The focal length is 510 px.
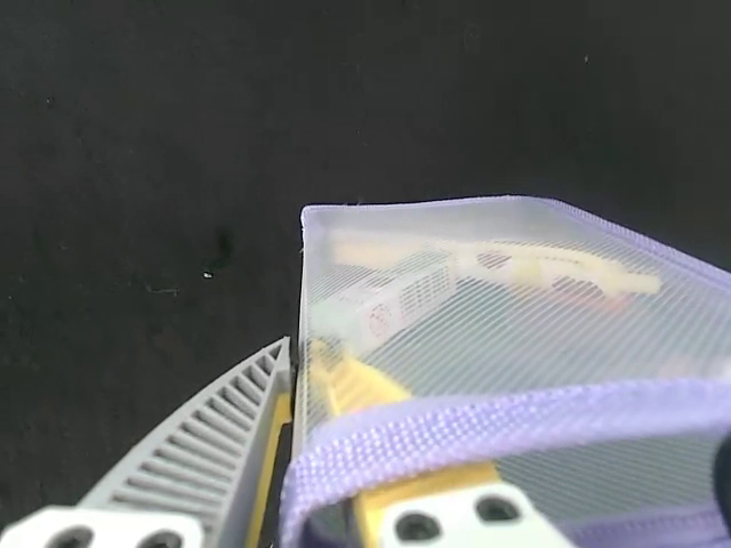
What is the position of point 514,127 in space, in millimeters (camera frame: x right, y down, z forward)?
(93, -90, 320)

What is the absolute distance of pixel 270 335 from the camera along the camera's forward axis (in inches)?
11.26

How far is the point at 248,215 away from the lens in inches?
11.74

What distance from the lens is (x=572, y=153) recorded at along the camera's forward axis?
0.319 m

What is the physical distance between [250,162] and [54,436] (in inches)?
7.28

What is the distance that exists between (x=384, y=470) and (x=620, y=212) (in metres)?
0.288

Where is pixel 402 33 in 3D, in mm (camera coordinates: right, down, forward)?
(24, -149, 324)

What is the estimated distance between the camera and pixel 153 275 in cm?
29.0

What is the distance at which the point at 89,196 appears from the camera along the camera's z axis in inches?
11.58

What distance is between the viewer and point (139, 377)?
28.4 cm

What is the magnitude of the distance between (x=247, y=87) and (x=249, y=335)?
0.149m

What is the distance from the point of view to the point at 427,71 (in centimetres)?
32.2

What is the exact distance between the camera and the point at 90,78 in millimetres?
304

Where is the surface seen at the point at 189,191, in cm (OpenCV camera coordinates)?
(-10.2, -4.7, 29.9)

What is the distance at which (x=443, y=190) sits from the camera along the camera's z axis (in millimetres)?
312

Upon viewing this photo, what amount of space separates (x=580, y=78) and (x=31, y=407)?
1.229 ft

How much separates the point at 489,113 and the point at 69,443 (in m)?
0.307

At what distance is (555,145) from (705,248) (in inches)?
4.30
